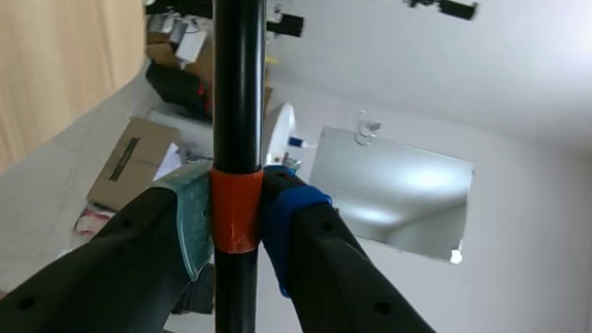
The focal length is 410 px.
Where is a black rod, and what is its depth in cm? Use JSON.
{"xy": [238, 75], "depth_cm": 9.9}
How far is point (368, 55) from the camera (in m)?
1.998
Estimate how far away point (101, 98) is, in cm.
44.9
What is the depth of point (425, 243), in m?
2.302
